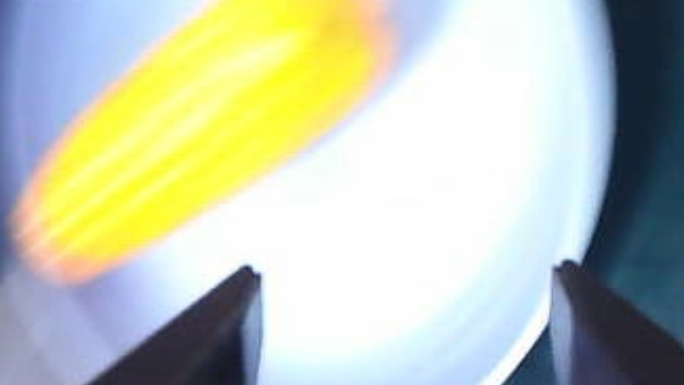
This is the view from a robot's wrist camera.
Input: How far am I from the plate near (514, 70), measured at the fingertips?
Output: 0.127 m
Input: How far am I from the corn, measured at the fingertips?
Output: 0.130 m
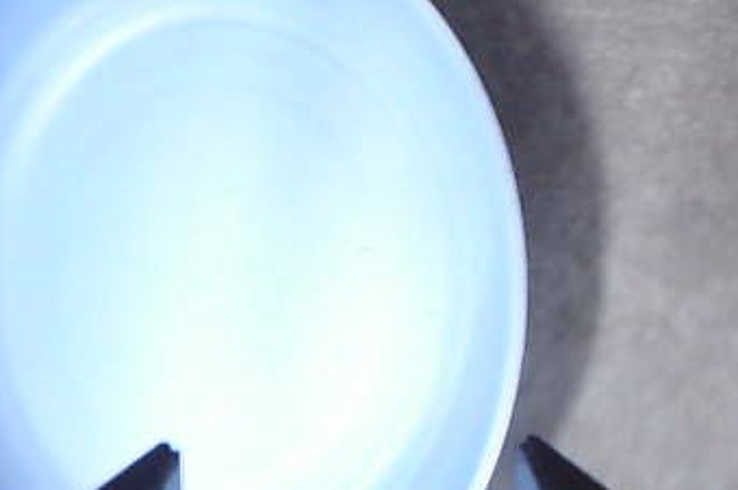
Input: How far am I from the plate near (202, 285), measured at the fingertips?
Output: 0.149 m
